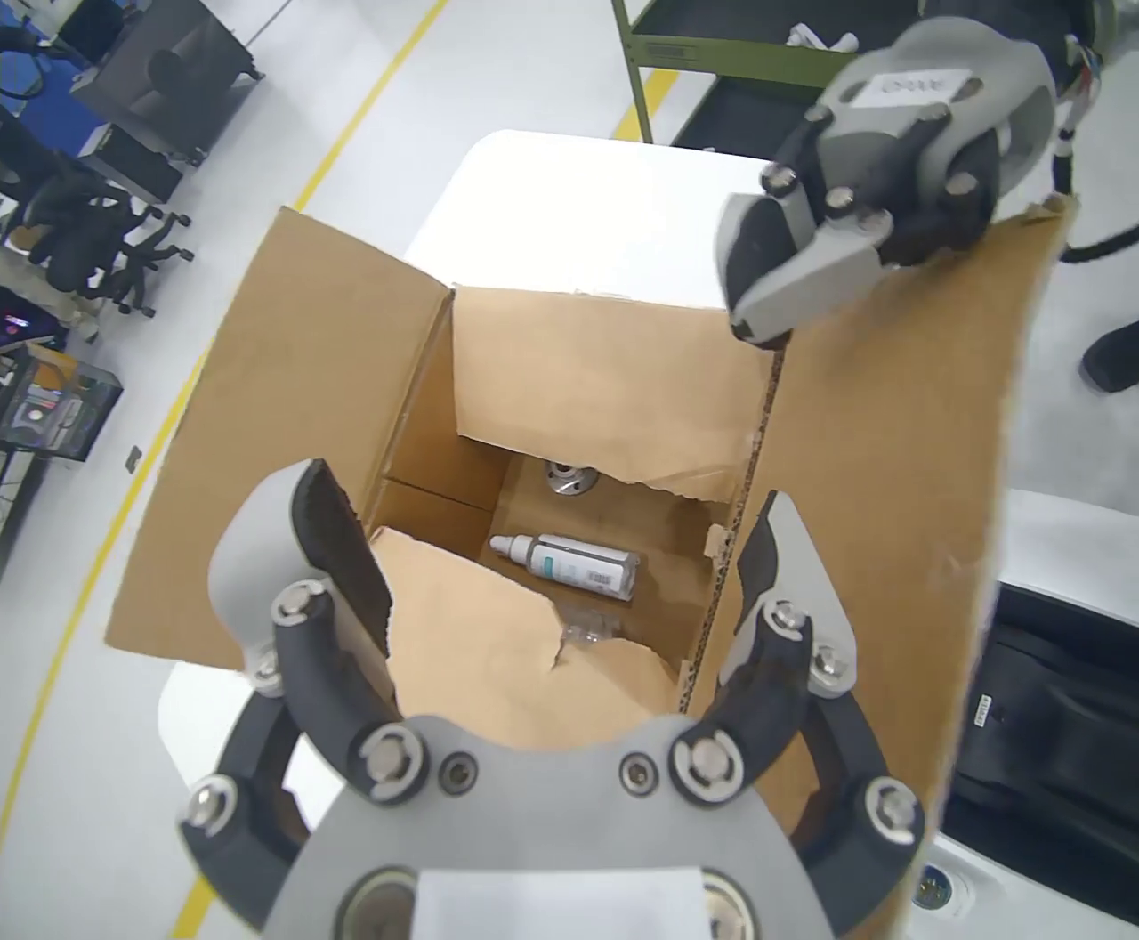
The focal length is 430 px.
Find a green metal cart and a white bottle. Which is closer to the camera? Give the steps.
Green metal cart: pixel (710, 44), depth ≈ 68.1 cm
White bottle: pixel (569, 562), depth ≈ 36.9 cm
Compare the depths: 36.9 < 68.1
Answer: white bottle
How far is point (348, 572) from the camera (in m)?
0.096
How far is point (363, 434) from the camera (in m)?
0.313
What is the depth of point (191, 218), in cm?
234.2
